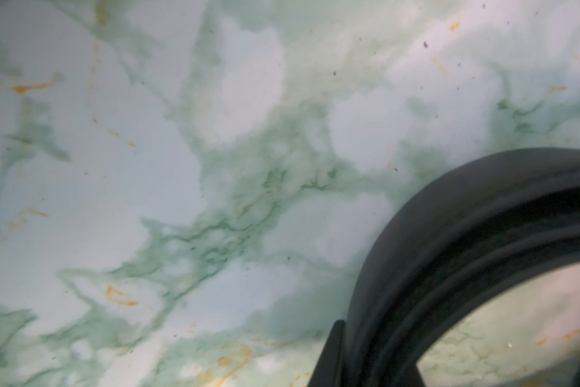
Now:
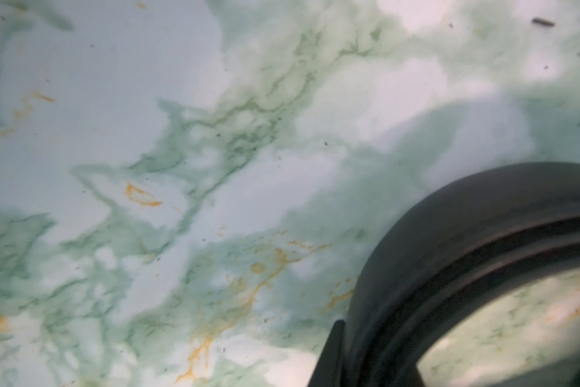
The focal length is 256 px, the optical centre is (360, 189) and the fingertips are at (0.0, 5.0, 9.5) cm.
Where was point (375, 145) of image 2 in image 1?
[332, 261]
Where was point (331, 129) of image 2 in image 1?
[293, 246]
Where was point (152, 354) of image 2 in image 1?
out of view
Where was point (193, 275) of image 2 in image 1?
[164, 366]
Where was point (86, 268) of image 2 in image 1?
[62, 358]
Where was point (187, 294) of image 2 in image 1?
[156, 383]
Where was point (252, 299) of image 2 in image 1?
out of view
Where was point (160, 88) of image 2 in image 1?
[142, 208]
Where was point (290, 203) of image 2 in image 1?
[255, 306]
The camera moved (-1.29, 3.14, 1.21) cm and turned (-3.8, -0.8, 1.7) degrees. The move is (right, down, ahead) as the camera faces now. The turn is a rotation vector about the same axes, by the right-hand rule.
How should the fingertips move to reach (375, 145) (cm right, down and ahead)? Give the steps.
Match in image 1: (332, 261)
Lens distortion: small, but non-square pixels can throw off triangulation
Estimated depth ≈ 8.2 cm
Right of the camera = (x − centre x) × depth ÷ focal length = (375 − 360) × 8.2 ÷ 256 = 0.5 cm
Down from the camera = (y − centre y) × depth ÷ focal length = (145 − 189) × 8.2 ÷ 256 = -1.4 cm
Offset = (right, down, depth) − fingertips = (0.5, -1.4, 8.2) − (0.0, 5.0, 9.5) = (0.5, -6.4, -1.3) cm
Would the fingertips close on that exact spot? no
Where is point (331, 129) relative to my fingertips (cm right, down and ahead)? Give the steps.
Match in image 1: (293, 246)
Lens distortion: small
Corrected for the turn = (293, 246) rotated by (3.8, 0.8, -1.7) degrees = (299, 230)
Shift in y = 230 − 129 = 101 px
Pixels from centre = 230 − 189 = 41 px
Depth = (focal length × move down − pixels from centre × move ahead) ÷ shift = (256 × 3.14 − 41 × 1.21) ÷ 101 = (803.84 − 49.61) ÷ 101 = 754.23 ÷ 101 = 7.5 cm
Right of the camera = (x − centre x) × depth ÷ focal length = (331 − 360) × 7.5 ÷ 256 = -0.8 cm
Down from the camera = (y − centre y) × depth ÷ focal length = (129 − 189) × 7.5 ÷ 256 = -1.8 cm
Offset = (right, down, depth) − fingertips = (-0.8, -1.8, 7.5) − (0.0, 5.0, 9.5) = (-0.8, -6.8, -2.0) cm
Would the fingertips close on that exact spot? no
